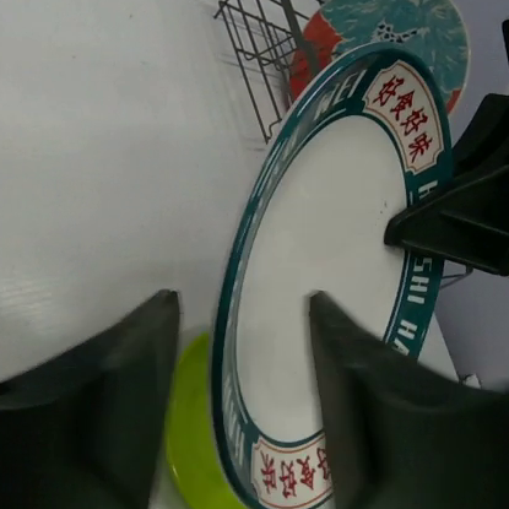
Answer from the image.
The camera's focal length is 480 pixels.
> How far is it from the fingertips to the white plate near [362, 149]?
The gap is 0.104 metres.
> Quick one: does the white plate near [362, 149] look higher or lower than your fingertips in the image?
The white plate near [362, 149] is higher in the image.
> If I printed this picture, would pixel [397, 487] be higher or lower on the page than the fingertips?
In the picture, pixel [397, 487] appears lower than the fingertips.
